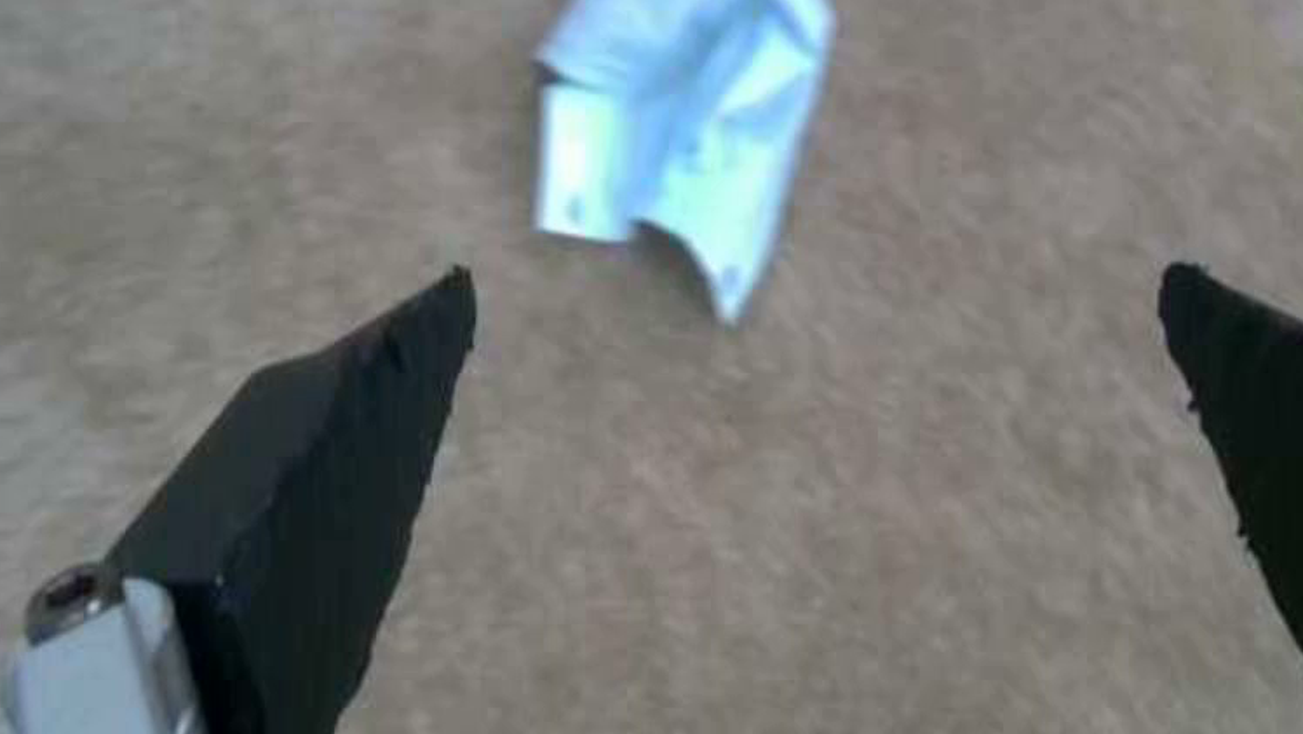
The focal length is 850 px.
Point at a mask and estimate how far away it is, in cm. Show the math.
Position in the image: (685, 95)
Endpoints: (550, 30), (800, 155)
Apparent size = √((800 - 550)² + (155 - 30)²) = 280 px
True size ≈ 8.6 cm
Distance = focal length × true size / apparent size = 850 × 8.6 / 280 = 26.1 cm
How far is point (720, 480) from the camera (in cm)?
23.3
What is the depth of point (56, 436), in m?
0.194
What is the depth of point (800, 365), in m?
0.255
